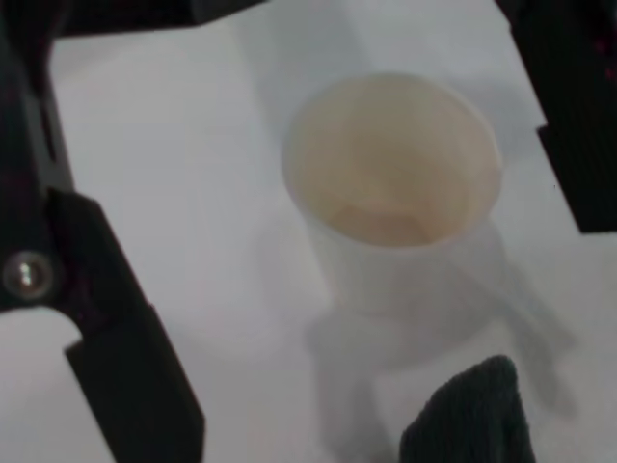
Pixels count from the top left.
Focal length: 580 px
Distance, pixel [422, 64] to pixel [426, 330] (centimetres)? 15.3 centimetres
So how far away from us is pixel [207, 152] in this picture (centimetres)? 29.9 centimetres
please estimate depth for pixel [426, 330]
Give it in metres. 0.257 metres
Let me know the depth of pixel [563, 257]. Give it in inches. 10.7 inches
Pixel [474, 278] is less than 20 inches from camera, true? Yes
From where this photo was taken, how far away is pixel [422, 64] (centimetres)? 32.5 centimetres
